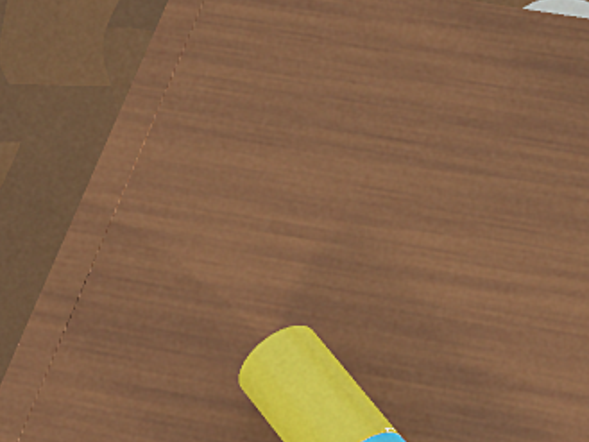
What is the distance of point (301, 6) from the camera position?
49.7 cm

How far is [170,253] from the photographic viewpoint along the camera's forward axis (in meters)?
0.46

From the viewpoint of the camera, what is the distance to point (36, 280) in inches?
33.29

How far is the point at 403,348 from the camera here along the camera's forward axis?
436 mm

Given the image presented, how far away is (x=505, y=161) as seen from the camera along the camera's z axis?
1.519ft

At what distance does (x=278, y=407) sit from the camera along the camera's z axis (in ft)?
1.35

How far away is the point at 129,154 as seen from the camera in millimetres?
474

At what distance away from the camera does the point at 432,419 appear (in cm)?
42.5

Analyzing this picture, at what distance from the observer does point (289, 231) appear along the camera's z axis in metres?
0.46
